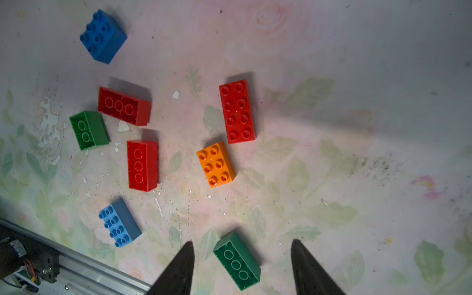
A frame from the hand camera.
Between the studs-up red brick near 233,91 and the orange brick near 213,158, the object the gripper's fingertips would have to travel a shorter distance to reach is the orange brick.
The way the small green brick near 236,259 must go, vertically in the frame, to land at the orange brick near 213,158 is up.
